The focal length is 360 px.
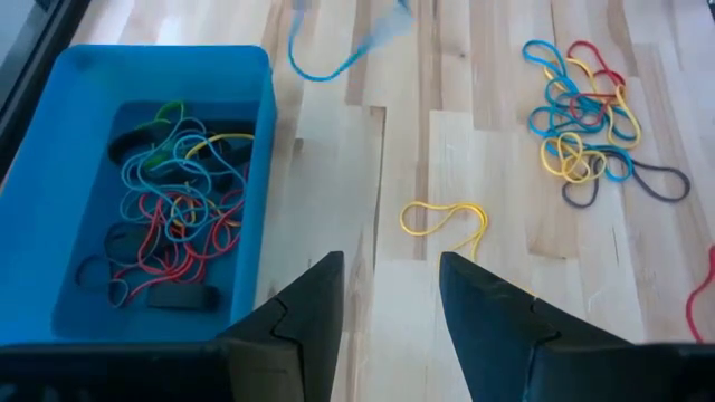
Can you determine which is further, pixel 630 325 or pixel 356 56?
pixel 356 56

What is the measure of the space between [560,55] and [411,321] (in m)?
0.33

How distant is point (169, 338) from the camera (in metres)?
0.29

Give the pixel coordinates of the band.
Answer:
(329, 78)

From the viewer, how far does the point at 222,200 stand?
0.32m

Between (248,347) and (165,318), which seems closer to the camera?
(248,347)

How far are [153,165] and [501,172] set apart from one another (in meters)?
0.32

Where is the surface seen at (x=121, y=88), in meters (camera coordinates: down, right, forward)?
(-0.116, -0.239, 0.357)

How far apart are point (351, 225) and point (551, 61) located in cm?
28.0

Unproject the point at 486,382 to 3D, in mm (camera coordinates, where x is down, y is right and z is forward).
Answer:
(38, 27, 77)

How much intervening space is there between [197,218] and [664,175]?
0.43m

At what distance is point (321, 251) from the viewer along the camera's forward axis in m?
0.32

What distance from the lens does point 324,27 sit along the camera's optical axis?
1.339 ft

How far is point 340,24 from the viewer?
0.41 meters

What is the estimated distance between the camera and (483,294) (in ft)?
0.25

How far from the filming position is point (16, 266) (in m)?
0.27

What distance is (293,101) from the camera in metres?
0.37

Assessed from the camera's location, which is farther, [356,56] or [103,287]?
[356,56]
